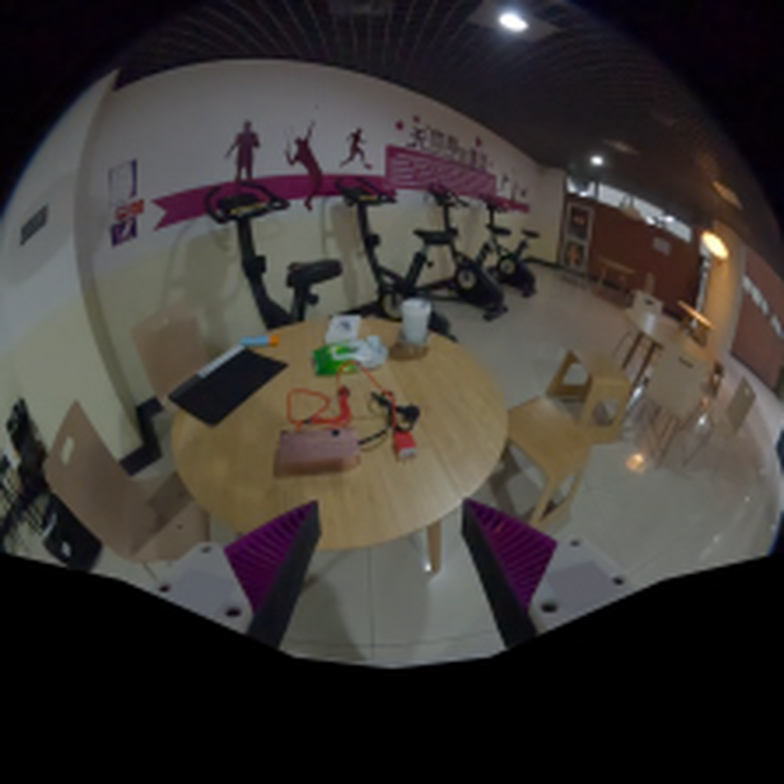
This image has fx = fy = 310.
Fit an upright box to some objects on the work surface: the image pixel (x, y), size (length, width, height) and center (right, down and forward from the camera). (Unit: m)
- pink case: [299, 453], [0.164, 0.080, 0.033], [-0.146, 0.124, 0.590] m
- red charger: [404, 442], [0.048, 0.038, 0.019], [0.028, 0.112, 0.627] m

